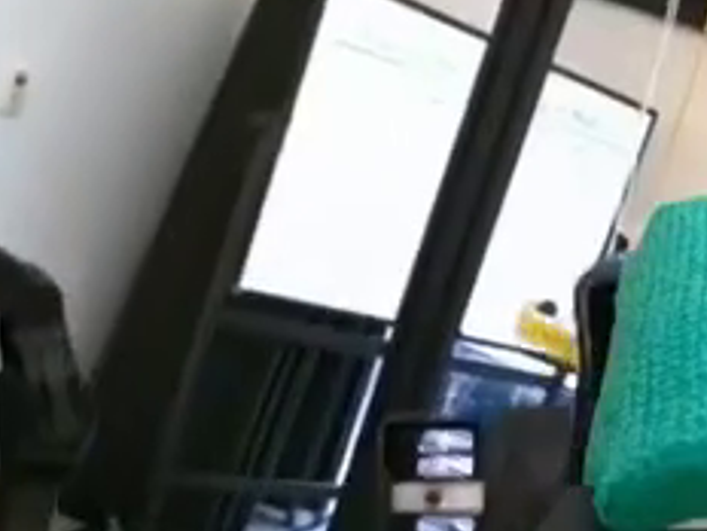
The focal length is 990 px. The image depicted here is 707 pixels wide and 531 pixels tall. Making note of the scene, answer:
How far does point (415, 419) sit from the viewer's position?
12.39 inches

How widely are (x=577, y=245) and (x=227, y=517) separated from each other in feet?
4.704

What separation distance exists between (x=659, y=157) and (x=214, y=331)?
1.549 meters

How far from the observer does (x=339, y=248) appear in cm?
298.2

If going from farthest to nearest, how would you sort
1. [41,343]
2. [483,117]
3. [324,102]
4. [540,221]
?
[540,221]
[324,102]
[41,343]
[483,117]

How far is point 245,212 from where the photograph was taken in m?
2.870

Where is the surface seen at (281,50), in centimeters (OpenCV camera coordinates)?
(-19.6, -63.9, 312.6)

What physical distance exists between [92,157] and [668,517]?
3.173 metres

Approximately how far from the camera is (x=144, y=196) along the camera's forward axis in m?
3.316

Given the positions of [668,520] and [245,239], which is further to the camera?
[245,239]

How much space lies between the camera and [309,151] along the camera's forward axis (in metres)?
2.862

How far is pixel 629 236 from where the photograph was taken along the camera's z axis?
3327mm

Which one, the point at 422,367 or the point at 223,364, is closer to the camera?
the point at 422,367

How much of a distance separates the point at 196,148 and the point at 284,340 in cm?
69.6

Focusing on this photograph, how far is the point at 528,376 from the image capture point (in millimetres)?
3297

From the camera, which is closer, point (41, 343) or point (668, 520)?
point (668, 520)

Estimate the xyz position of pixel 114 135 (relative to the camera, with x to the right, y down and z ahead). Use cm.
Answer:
(-69.2, -37.7, 317.7)

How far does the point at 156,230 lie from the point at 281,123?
729mm

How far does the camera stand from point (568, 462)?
0.260 m

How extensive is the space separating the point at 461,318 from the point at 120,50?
2631mm

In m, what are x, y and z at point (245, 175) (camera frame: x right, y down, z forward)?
(-0.290, -0.249, 2.946)

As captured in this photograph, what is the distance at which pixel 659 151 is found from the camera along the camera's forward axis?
10.604 ft

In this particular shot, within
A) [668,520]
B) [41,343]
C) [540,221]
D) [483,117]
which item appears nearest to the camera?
[668,520]
